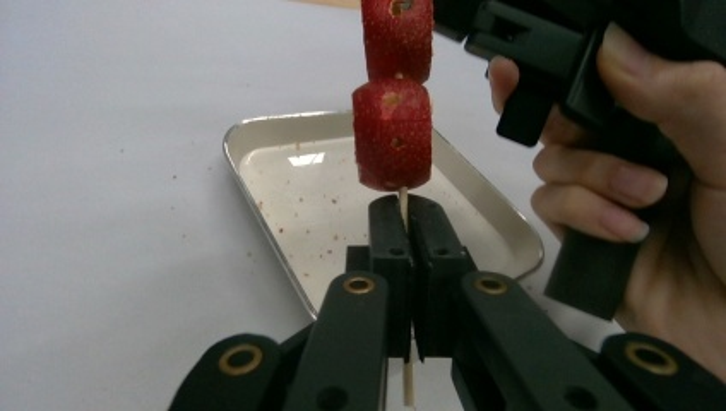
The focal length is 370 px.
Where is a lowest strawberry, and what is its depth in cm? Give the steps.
Pixel: (392, 132)
Opposite edges: (392, 79), (392, 190)
Size in pixels = 190 - 79 = 111 px
Physical size ≈ 2.7 cm
Distance = focal length · physical size / size in pixels = 370 · 2.7 / 111 = 9.0 cm
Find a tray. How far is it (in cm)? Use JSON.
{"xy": [257, 142], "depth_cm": 22.0}
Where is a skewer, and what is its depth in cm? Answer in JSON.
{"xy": [404, 201], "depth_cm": 9.8}
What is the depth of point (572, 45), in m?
0.13
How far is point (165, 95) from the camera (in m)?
0.24
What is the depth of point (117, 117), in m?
0.21
